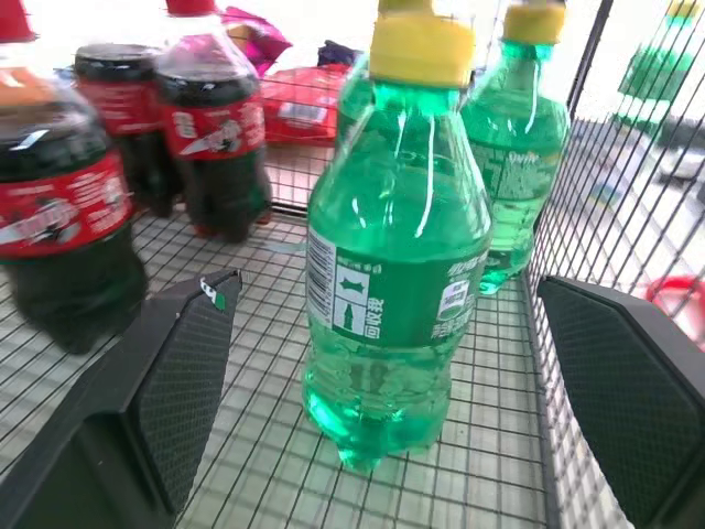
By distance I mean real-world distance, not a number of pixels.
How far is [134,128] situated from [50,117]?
11.1cm

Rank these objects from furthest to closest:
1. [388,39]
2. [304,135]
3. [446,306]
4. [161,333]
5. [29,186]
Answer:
[304,135]
[29,186]
[446,306]
[388,39]
[161,333]

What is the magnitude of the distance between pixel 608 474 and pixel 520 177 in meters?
0.191

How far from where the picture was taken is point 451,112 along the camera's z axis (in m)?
0.120

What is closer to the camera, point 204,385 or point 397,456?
point 204,385

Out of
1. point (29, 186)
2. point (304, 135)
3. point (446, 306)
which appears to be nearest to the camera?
point (446, 306)

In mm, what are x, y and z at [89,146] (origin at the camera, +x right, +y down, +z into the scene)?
(-113, -51, 188)

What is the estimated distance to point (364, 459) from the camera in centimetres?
17.8

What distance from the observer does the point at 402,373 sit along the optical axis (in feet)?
0.490

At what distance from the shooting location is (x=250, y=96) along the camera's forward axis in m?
0.269

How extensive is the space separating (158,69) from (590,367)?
0.266m

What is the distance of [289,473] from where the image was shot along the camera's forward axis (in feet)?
0.599

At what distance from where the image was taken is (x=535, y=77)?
223 millimetres

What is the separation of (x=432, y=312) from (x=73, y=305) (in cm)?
17.3

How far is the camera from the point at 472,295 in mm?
138

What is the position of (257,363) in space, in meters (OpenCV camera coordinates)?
(-0.049, 0.054, 0.232)

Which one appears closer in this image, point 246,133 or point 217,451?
point 217,451

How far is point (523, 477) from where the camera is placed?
0.613 feet

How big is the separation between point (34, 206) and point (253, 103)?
0.467 feet

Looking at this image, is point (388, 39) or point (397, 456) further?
point (397, 456)

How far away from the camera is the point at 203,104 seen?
25.2 centimetres

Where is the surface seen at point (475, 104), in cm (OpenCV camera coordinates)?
(6.8, -8.5, 23.2)

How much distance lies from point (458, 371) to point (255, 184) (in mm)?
183
